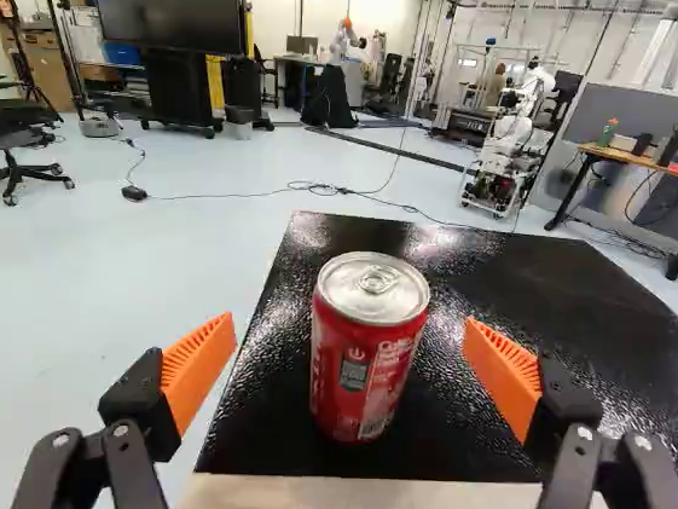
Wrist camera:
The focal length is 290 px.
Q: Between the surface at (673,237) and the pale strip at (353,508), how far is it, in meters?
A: 3.594 meters
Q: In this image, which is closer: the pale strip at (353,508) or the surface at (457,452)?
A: the pale strip at (353,508)
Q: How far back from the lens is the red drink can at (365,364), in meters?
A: 0.159 meters
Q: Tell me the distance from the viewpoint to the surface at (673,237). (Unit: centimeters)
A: 228.4 centimeters
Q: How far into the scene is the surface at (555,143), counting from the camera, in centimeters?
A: 273.8 centimeters
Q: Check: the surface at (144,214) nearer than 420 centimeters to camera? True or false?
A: true
